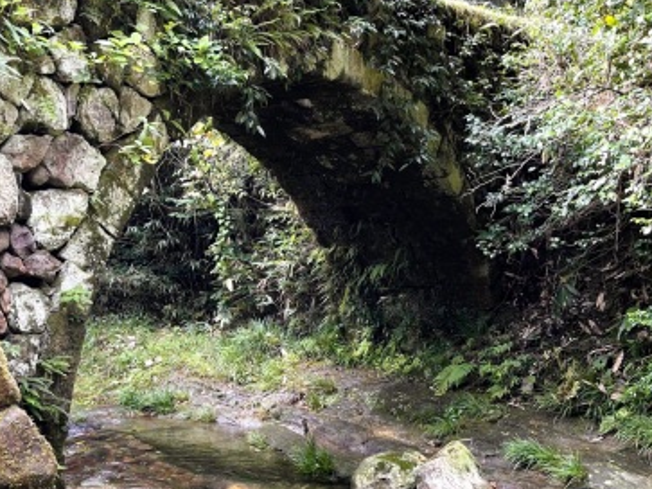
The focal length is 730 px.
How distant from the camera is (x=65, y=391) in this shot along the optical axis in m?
3.93

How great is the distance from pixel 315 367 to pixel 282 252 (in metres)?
1.97

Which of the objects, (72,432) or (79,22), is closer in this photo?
(79,22)

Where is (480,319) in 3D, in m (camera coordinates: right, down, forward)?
(1.80, 0.88, 8.77)

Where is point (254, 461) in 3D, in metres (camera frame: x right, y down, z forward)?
(-0.74, 2.21, 7.32)

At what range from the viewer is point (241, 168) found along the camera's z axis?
11646 mm

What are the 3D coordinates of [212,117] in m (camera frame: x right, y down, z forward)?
(-0.92, -1.03, 5.85)

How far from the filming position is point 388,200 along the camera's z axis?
8.56 meters

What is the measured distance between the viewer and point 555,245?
302 inches

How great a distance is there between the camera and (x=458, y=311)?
8986 millimetres

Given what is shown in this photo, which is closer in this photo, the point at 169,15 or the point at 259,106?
the point at 169,15

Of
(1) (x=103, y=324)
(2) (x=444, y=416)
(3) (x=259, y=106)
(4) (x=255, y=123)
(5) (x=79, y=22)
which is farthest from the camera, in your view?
(1) (x=103, y=324)

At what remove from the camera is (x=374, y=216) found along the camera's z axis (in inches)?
359

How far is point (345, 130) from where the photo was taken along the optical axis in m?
7.15

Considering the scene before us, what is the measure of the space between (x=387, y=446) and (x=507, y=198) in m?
2.93

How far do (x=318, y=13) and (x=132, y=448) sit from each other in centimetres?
489

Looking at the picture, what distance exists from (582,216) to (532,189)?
0.59 meters

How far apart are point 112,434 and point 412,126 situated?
4871 mm

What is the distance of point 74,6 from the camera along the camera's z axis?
406 cm

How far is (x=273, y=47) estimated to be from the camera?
5428 mm

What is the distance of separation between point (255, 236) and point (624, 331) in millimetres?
6323

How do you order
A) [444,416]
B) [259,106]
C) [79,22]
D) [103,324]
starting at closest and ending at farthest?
[79,22] < [259,106] < [444,416] < [103,324]

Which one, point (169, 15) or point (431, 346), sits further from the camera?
point (431, 346)
